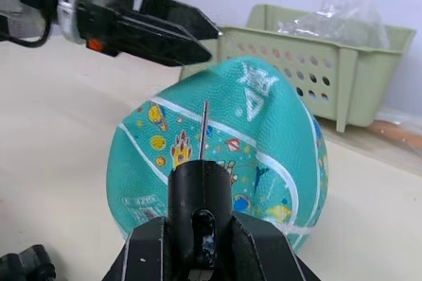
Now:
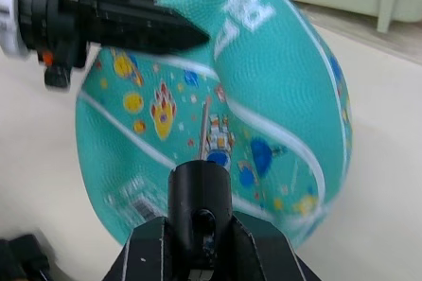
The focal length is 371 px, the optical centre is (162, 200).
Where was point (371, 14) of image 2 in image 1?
[331, 118]
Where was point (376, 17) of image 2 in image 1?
[334, 121]
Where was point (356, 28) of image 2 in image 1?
[320, 128]
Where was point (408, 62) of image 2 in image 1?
[362, 156]
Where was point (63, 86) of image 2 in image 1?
moved
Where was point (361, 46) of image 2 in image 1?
[325, 141]
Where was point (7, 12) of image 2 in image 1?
moved
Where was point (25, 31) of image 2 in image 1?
moved
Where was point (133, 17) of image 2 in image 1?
moved
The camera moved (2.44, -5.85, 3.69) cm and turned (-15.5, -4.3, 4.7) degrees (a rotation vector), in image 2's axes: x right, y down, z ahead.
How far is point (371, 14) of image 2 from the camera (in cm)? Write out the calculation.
Match in image 1: (331, 118)
Lens distortion: small
With the camera's turn undone = (331, 118) rotated by (15.5, 4.3, -4.7) degrees = (375, -21)
Parallax in y = -21 − 14 = -35 px
Pixels from centre = -21 − 200 = -221 px
Depth = (focal length × move down − pixels from centre × move ahead) / parallax = (371 × (-5.85) − (-221) × 3.69) / (-35) = (-2170.35 − (-815.49)) / (-35) = -1354.86 / (-35) = 38.7 cm
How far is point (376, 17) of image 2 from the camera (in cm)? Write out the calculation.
Match in image 1: (334, 121)
Lens distortion: small
With the camera's turn undone = (334, 121) rotated by (15.5, 4.3, -4.7) degrees = (378, -17)
Parallax in y = -17 − 17 = -34 px
Pixels from centre = -17 − 200 = -217 px
Depth = (focal length × move down − pixels from centre × move ahead) / parallax = (371 × (-5.85) − (-217) × 3.69) / (-34) = (-2170.35 − (-800.73)) / (-34) = -1369.62 / (-34) = 40.3 cm
